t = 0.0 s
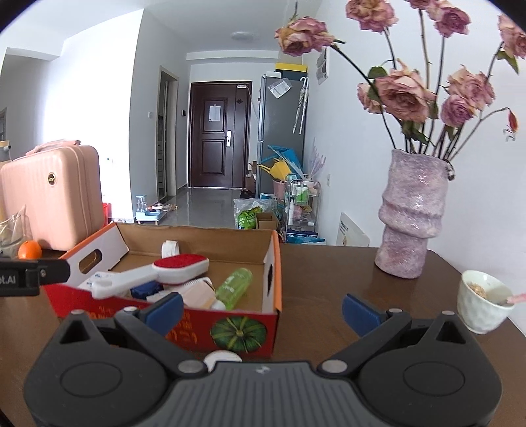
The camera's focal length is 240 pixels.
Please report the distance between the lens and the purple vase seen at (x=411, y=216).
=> Approximately 0.374 meters.
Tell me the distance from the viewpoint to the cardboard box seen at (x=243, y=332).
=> It's 0.233 meters away.
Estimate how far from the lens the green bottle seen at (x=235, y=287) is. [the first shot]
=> About 0.331 meters from the camera.
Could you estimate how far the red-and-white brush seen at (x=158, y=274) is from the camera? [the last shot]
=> Looks like 0.298 meters.
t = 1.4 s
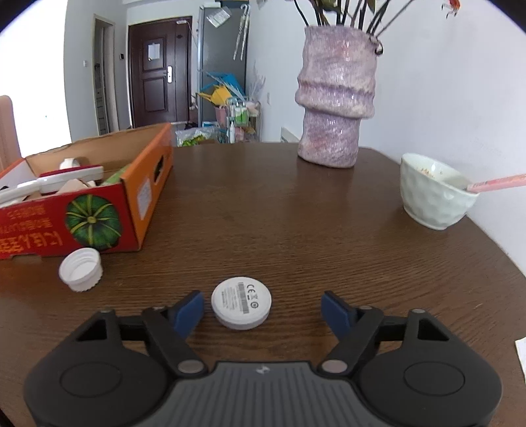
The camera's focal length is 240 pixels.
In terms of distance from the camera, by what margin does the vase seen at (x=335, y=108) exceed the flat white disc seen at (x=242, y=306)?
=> by 0.163 meters
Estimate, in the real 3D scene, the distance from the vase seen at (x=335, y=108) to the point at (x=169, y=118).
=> The distance is about 4.468 meters.
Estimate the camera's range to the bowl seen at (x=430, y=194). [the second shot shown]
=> Around 0.227 meters.
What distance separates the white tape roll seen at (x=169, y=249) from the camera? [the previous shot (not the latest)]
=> About 0.404 meters from the camera.
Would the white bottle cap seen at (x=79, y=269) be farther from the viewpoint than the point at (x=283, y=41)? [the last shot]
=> No
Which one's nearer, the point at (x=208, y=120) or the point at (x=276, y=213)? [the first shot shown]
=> the point at (x=276, y=213)
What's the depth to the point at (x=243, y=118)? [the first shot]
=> The camera is 4.139 meters from the point at (x=243, y=118).
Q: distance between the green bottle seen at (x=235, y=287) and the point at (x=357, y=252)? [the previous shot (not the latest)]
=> The distance is about 0.323 meters.
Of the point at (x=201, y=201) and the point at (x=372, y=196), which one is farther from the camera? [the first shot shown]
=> The farther one is the point at (x=201, y=201).
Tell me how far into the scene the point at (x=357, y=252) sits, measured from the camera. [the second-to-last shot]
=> 0.529 meters from the camera.
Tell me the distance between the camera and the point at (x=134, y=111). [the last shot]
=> I'd say 3.598 meters.
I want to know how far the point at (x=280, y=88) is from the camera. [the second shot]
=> About 1.251 meters from the camera.
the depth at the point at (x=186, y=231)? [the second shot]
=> Depth: 0.230 meters.
